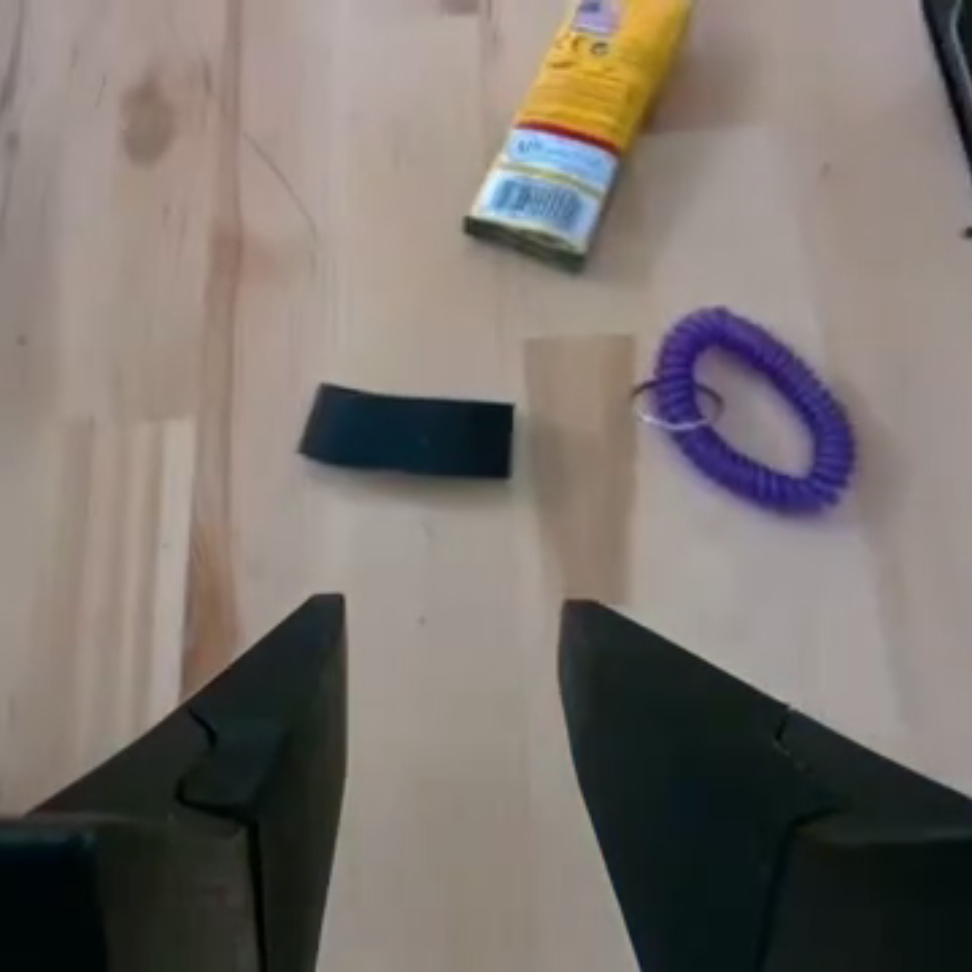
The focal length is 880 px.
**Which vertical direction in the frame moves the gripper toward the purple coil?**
up

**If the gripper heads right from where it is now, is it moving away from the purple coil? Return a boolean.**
false

